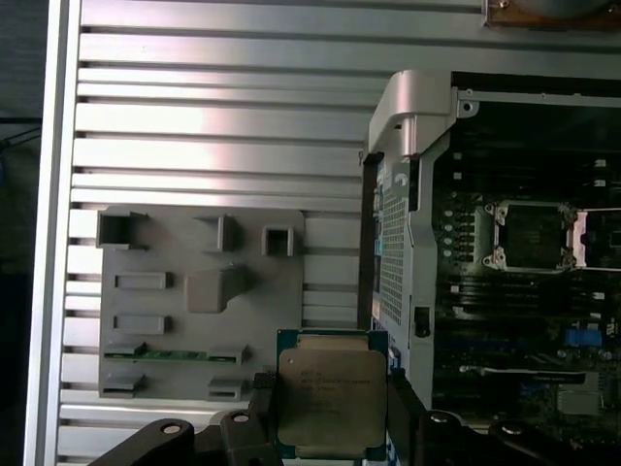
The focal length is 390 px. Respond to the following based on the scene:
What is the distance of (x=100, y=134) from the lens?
16.97 inches

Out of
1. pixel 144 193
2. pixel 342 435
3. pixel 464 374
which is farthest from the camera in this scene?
pixel 144 193

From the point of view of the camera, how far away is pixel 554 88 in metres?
0.255

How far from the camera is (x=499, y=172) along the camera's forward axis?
15.79 inches

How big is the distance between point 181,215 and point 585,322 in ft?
1.450

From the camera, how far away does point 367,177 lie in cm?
40.8

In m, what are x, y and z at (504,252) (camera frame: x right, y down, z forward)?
(0.204, 0.017, 0.400)

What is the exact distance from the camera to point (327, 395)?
150 millimetres

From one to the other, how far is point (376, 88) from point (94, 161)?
1.071 ft

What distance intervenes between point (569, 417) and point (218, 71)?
52.9 cm

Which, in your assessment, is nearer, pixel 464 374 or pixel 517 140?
pixel 464 374

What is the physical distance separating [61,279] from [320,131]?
0.331 m

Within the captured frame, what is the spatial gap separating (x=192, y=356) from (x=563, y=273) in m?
0.397

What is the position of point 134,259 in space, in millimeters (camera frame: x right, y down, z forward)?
(-190, 25, 417)

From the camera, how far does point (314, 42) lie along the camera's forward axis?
432mm

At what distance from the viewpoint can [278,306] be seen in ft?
1.366

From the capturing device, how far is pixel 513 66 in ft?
1.410

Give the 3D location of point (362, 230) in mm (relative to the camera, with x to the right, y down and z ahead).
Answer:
(56, -7, 406)

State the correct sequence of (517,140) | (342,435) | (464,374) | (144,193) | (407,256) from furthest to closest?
(144,193)
(517,140)
(464,374)
(407,256)
(342,435)

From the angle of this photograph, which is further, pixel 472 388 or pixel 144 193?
pixel 144 193

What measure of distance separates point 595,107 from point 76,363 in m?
0.530

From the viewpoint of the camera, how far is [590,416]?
1.299 ft

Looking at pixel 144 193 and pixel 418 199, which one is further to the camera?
pixel 144 193
